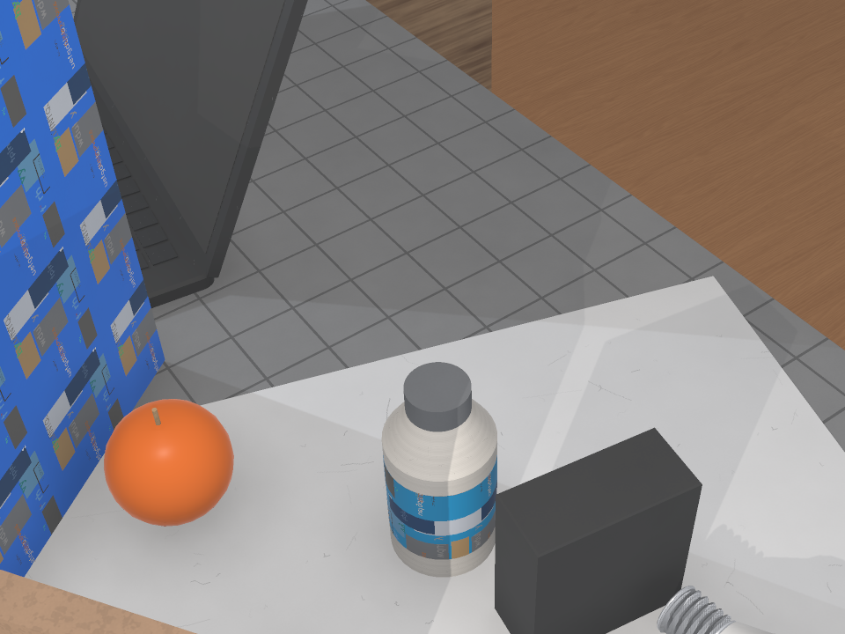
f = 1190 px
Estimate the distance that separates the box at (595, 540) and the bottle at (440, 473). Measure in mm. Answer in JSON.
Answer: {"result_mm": 76}
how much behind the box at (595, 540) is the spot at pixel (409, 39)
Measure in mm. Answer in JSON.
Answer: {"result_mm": 445}
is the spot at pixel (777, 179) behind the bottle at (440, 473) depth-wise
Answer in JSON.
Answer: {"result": true}
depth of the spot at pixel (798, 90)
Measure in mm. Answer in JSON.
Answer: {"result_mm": 2084}
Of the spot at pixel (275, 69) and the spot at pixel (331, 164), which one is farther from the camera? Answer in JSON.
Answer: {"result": "spot at pixel (331, 164)"}
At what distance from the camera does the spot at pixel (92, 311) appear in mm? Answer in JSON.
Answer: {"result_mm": 603}
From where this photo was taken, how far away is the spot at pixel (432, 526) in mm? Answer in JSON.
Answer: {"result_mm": 551}
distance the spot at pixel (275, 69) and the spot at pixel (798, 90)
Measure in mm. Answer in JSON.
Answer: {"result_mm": 1626}
